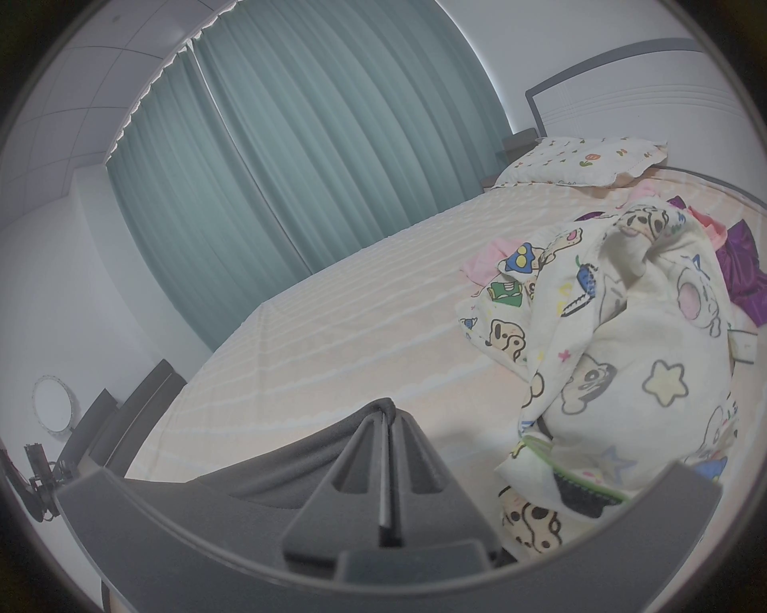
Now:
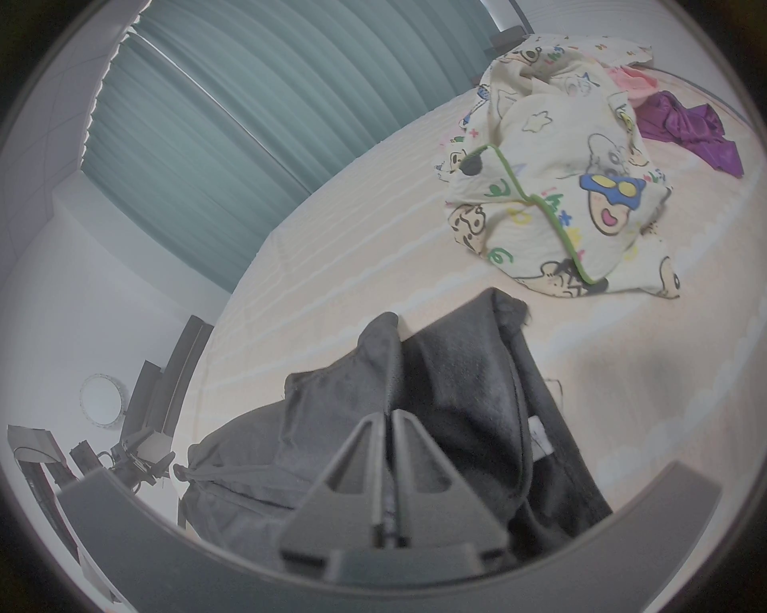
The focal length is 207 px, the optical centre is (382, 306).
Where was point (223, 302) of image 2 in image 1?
[202, 358]
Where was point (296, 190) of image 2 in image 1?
[297, 265]
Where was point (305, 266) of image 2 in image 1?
[282, 397]
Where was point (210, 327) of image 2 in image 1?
[180, 378]
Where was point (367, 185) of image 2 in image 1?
[370, 299]
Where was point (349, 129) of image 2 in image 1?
[358, 215]
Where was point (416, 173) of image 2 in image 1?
[431, 309]
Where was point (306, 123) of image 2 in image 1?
[319, 202]
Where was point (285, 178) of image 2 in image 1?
[288, 251]
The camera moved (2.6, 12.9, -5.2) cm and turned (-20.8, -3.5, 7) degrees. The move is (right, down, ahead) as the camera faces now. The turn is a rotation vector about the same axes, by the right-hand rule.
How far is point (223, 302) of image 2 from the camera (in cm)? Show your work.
Match in image 1: (202, 358)
Lens distortion: too large to triangulate
Depth ≈ 211.4 cm
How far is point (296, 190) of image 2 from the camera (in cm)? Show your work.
Match in image 1: (297, 265)
Lens distortion: too large to triangulate
Depth ≈ 137.1 cm
